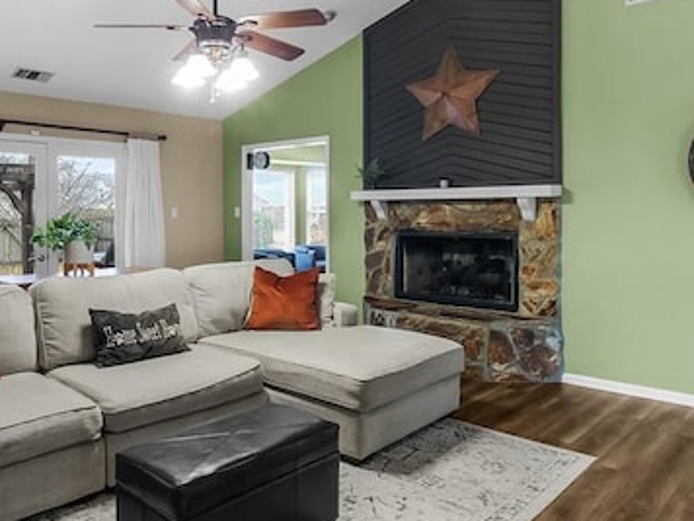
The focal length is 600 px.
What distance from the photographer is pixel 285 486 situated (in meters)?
2.28

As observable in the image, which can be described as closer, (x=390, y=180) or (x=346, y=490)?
(x=346, y=490)

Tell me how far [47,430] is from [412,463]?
1837 millimetres

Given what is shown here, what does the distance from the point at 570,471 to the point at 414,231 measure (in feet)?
8.61

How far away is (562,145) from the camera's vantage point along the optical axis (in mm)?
4738

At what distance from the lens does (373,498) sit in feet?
9.36

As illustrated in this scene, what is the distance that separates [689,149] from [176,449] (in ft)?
12.6

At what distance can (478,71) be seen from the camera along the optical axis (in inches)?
197

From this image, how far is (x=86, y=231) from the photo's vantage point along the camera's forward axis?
472cm

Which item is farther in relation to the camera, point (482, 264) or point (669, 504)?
point (482, 264)

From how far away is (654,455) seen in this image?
3521 millimetres

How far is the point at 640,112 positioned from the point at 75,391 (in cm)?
406

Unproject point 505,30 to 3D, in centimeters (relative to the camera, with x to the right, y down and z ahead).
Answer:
(123, -183, 487)

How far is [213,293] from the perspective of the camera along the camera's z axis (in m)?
4.00

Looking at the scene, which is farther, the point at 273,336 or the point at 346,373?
the point at 273,336

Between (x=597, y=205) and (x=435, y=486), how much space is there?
8.55 feet

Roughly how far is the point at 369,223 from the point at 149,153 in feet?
8.14

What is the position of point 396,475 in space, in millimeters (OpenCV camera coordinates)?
(228, 1066, 3111)

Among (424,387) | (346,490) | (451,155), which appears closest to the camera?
(346,490)

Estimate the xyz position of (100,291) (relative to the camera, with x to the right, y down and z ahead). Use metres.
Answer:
(-1.45, 0.18, 3.34)

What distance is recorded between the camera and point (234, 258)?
7.02 meters

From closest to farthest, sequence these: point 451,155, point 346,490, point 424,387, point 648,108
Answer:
1. point 346,490
2. point 424,387
3. point 648,108
4. point 451,155

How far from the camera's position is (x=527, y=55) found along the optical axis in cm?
480
